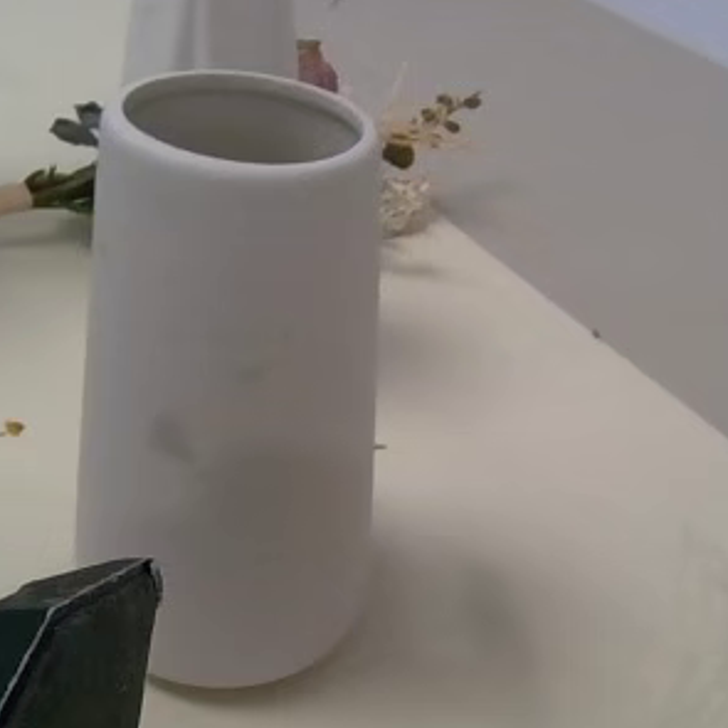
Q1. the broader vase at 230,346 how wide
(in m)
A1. 0.064 m

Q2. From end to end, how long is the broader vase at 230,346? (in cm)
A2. 14.3 cm

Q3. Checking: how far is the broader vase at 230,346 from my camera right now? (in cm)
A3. 19.5 cm

